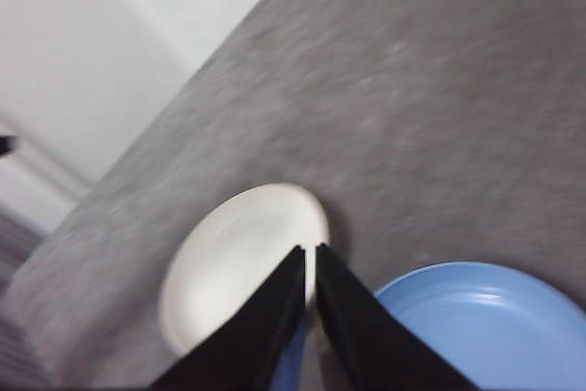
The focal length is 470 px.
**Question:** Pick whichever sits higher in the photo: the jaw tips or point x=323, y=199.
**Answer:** point x=323, y=199

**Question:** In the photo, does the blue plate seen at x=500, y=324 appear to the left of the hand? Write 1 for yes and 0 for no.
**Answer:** 0

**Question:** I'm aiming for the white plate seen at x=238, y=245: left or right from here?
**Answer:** left

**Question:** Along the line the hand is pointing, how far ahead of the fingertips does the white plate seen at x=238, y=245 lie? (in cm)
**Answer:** 35.6 centimeters

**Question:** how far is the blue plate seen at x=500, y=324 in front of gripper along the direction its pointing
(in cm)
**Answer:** 17.6 centimeters

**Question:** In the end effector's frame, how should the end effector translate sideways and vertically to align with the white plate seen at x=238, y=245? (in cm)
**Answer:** left: 7.9 centimeters and down: 22.7 centimeters

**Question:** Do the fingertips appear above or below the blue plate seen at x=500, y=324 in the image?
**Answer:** above

